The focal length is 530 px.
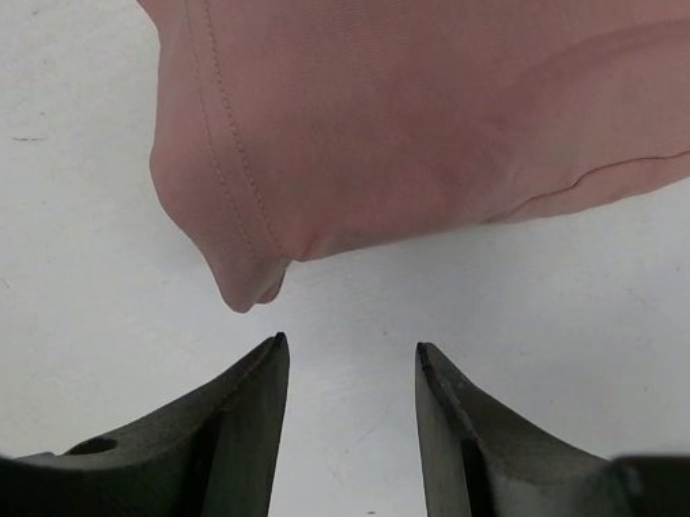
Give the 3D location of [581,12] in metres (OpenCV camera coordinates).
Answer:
(0.069, -0.072, 0.155)

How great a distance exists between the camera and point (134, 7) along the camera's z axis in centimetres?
15.3

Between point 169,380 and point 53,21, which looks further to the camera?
point 169,380

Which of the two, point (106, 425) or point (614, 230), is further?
point (106, 425)

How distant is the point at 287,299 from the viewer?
0.20 meters

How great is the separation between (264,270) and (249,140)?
0.105 ft

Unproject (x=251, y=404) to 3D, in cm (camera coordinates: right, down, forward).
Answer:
(-1.8, 2.9, 10.4)

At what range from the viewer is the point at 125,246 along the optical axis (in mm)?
188

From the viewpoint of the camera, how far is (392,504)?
0.846 feet

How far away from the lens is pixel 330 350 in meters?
0.21

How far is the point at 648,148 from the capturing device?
0.17 meters

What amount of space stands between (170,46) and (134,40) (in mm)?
18

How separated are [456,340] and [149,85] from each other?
141 millimetres

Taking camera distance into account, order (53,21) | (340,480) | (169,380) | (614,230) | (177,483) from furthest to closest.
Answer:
(340,480) > (169,380) > (614,230) > (53,21) > (177,483)

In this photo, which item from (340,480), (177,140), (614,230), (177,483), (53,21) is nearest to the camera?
(177,483)

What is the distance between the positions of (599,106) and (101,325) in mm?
190

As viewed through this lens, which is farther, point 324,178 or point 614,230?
point 614,230

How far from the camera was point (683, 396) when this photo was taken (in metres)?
0.23

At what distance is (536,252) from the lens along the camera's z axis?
0.19m

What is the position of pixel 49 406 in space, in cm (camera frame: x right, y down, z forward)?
(-12.1, 6.1, 22.1)

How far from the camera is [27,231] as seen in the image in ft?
0.60

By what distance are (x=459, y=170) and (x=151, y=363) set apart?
0.463 ft

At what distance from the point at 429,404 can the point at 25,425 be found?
0.19m
